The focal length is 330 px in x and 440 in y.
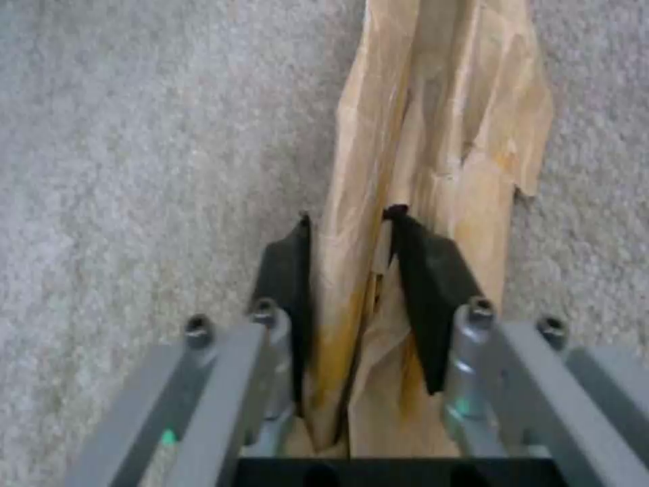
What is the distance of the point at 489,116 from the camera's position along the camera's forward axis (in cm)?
11.1

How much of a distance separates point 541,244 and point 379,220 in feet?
0.205

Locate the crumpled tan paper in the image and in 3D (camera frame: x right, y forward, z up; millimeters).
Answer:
(418,156), at (34, 118, 24)

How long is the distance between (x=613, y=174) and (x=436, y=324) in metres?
0.091

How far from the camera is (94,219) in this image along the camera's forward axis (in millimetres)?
158

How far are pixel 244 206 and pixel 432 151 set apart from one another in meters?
0.080

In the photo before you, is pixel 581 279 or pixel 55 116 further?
pixel 55 116

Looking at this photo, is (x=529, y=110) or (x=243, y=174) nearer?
(x=529, y=110)

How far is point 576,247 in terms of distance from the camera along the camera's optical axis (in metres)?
0.120

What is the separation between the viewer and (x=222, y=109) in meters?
0.156

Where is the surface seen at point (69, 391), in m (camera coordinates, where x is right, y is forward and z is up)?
(-0.115, 0.146, -0.050)

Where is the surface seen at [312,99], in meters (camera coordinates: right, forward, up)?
(-0.006, 0.148, 0.049)

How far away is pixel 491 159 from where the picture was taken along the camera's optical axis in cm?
11.1

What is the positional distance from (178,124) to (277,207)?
61 millimetres

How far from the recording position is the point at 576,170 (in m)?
0.124

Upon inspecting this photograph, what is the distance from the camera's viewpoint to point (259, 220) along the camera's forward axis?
143 millimetres

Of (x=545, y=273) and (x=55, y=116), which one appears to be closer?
(x=545, y=273)

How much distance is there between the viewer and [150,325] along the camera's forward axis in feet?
0.474
